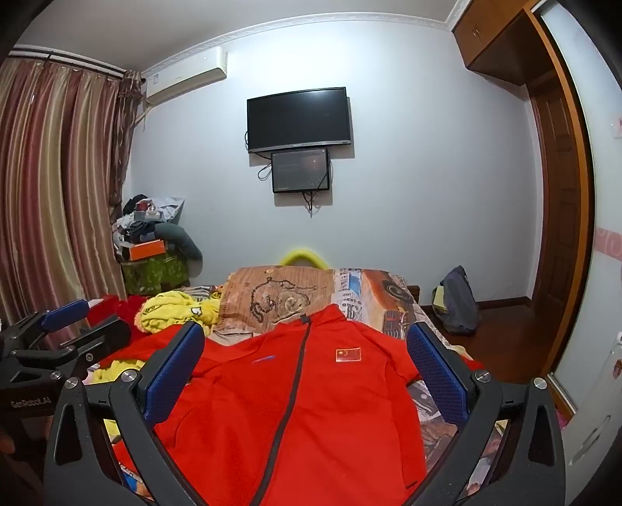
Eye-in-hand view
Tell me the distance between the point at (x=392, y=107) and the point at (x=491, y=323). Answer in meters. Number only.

1.778

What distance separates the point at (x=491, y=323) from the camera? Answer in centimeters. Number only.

137.8

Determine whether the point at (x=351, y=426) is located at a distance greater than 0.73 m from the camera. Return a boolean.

False

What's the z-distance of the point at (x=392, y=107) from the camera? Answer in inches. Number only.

54.1

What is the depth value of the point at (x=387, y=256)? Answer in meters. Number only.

1.654

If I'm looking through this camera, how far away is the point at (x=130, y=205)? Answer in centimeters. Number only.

173.9

